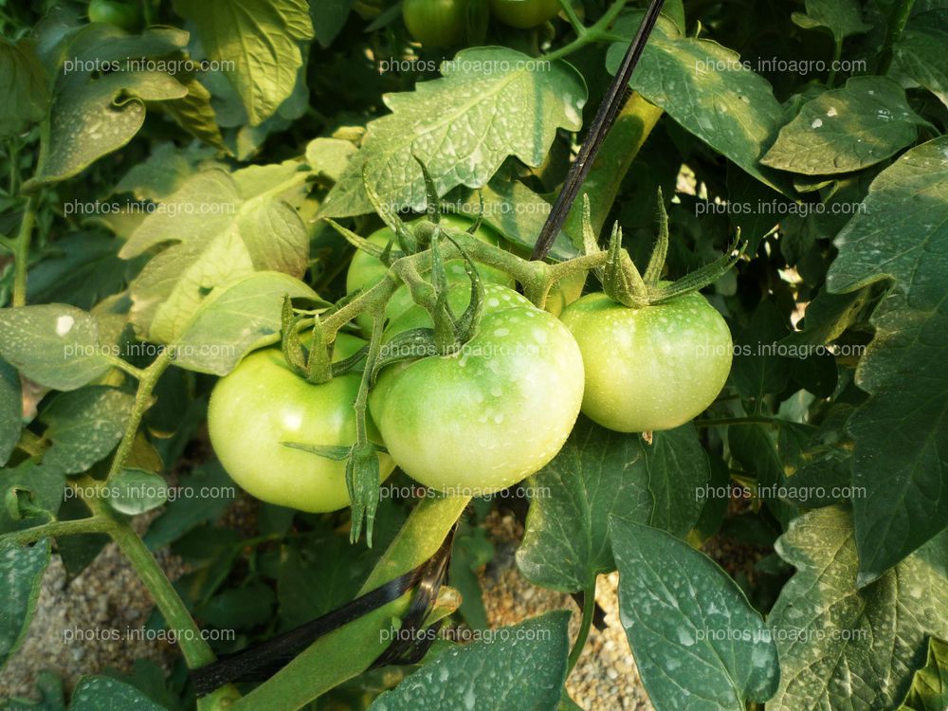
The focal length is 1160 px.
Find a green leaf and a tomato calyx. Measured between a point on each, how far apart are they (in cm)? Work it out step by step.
Green leaf: at (461, 127), depth ≈ 44.1 cm
Tomato calyx: at (649, 284), depth ≈ 39.2 cm
Offset across the image ≈ 8.9 cm
Depth offset = 44.1 − 39.2 = 4.9 cm
Distance = √(offset across the image² + depth offset²) = √(8.9² + 4.9²) = 10.2 cm
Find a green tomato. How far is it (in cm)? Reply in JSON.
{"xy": [483, 398], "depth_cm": 34.2}
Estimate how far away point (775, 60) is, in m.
0.53
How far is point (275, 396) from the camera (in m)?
0.39
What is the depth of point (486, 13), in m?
0.51
